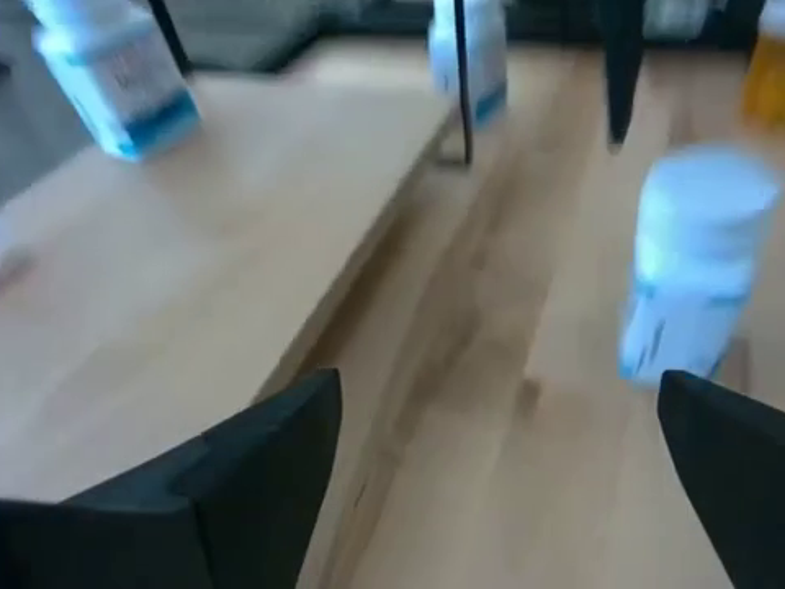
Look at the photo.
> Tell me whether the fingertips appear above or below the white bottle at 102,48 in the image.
Below
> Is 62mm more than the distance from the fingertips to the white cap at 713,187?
No
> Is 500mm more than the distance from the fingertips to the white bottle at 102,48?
Yes
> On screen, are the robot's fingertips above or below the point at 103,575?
Above
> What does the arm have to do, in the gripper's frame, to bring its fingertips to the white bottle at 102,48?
Left by 176mm, up by 82mm and forward by 174mm
